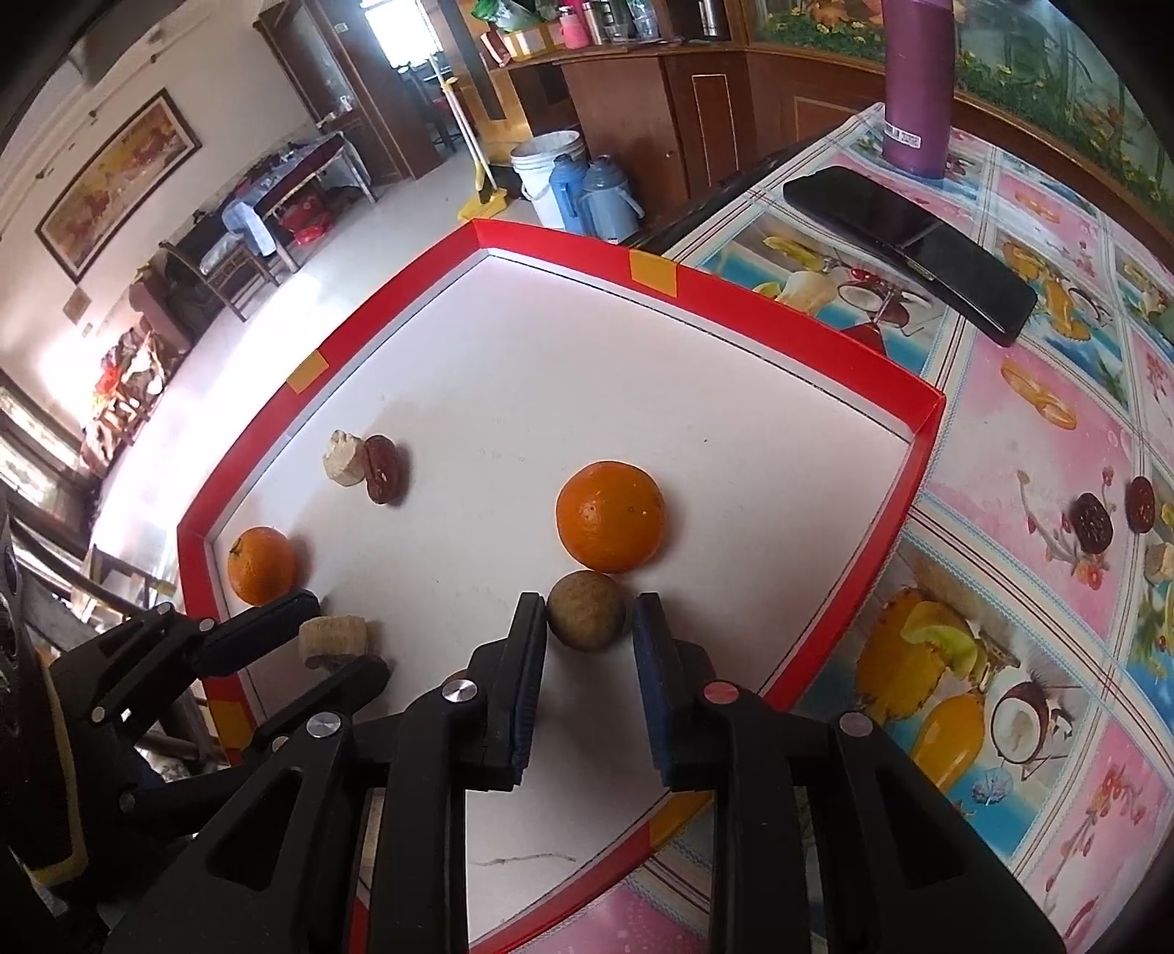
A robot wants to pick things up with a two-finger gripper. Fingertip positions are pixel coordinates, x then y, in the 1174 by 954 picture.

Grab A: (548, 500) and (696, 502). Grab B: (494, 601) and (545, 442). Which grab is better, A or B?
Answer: A

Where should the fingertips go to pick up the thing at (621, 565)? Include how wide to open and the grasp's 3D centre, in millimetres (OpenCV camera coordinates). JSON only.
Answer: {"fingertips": [[520, 592], [699, 498]], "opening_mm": 62, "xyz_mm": [8, 17, 135]}

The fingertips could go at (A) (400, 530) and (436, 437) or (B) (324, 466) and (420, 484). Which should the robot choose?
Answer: B

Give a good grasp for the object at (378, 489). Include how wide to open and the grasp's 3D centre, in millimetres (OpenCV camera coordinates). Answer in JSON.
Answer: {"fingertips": [[357, 414], [387, 553]], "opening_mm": 85, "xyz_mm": [-94, -7, 180]}

